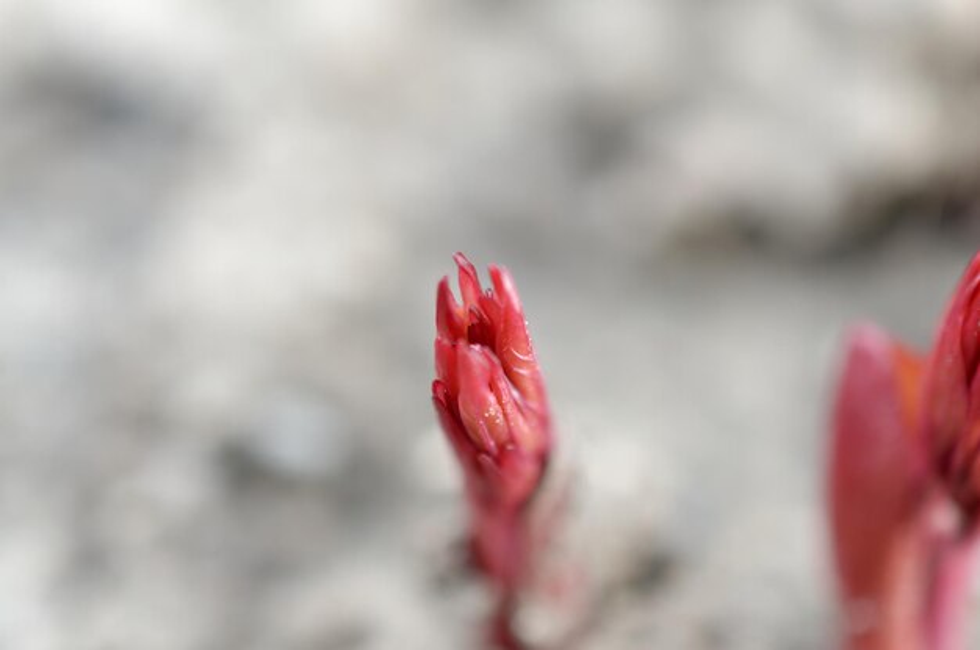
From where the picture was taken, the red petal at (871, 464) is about 0.156 m away.
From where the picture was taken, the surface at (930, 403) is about 0.144 m away.
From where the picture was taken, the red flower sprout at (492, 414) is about 0.134 m away.
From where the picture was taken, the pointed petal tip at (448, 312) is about 0.135 m away.
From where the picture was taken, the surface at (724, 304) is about 0.208 m away.
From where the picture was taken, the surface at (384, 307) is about 0.207 m away.
